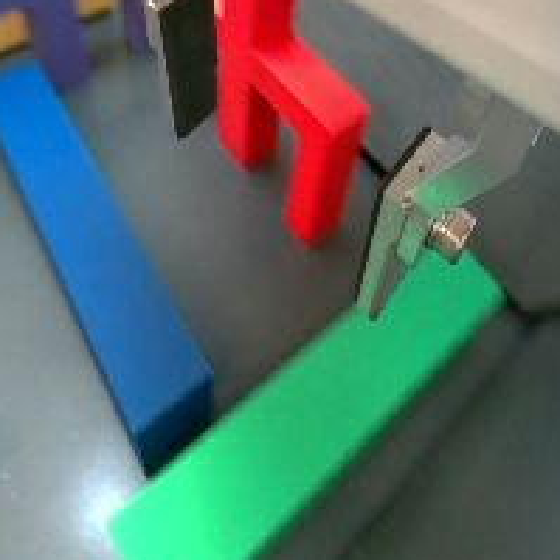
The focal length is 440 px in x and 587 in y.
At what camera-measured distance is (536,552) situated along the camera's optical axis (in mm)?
161

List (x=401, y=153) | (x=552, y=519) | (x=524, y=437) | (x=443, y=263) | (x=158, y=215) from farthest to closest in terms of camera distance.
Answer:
1. (x=401, y=153)
2. (x=158, y=215)
3. (x=443, y=263)
4. (x=524, y=437)
5. (x=552, y=519)

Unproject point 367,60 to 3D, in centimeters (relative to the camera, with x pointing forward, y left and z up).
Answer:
(31.2, -6.1, 11.5)

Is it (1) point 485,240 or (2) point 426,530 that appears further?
(1) point 485,240

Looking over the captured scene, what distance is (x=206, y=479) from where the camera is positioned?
0.542ft

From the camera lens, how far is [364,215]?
0.958 ft

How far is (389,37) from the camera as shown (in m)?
0.306

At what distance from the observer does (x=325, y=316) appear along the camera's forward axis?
0.826ft

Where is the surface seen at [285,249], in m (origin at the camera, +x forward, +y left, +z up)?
(0.270, -0.003, 0.014)

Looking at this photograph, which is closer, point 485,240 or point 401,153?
point 485,240

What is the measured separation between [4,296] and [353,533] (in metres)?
0.201

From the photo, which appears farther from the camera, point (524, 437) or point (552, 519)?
point (524, 437)

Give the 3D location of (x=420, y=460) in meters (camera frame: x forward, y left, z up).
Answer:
(0.221, -0.069, -0.067)

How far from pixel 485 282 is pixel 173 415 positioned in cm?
16.3

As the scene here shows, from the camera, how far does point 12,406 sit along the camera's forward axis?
0.202 metres

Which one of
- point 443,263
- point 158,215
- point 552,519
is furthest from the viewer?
point 158,215

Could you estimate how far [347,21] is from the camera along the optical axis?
0.320 meters

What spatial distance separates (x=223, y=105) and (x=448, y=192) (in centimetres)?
21.4

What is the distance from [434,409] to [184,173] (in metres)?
0.186

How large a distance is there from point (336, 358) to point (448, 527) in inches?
2.66

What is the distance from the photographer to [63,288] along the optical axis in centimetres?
22.6

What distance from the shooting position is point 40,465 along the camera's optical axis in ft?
0.630

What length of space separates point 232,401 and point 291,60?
0.143m
